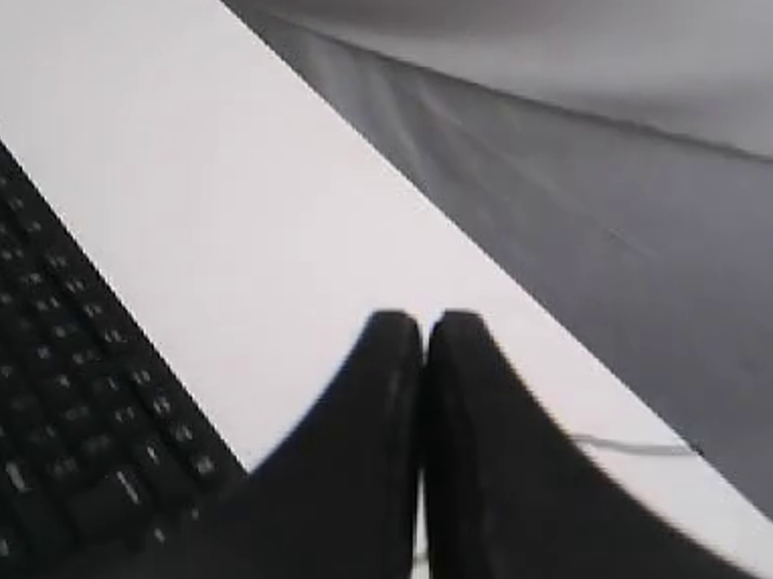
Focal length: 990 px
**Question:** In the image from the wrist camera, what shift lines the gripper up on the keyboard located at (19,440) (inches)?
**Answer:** 6.5 to the left, 7.5 down

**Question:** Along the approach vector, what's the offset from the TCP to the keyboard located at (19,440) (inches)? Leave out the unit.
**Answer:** 10.2

